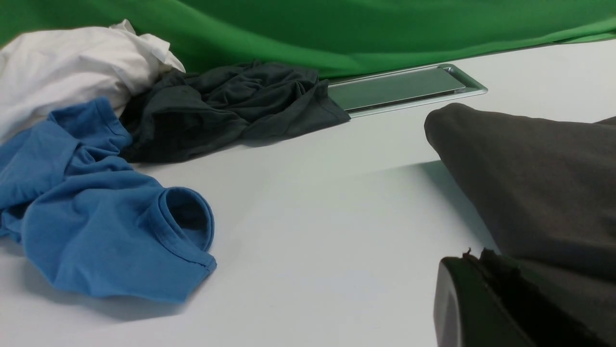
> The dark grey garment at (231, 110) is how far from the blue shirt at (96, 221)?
8.4 in
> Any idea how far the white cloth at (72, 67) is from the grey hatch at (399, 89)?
15.5 in
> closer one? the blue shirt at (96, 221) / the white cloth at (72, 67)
the blue shirt
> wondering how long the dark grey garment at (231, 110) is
9.6 in
